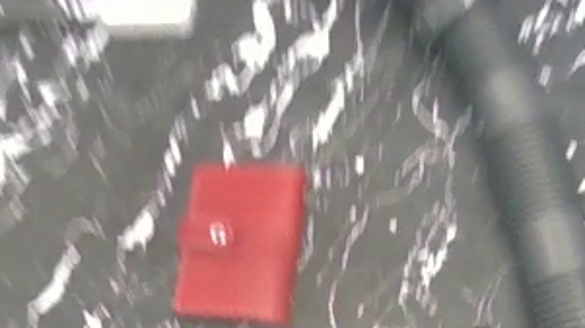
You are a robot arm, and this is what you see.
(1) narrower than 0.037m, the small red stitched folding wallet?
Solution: no
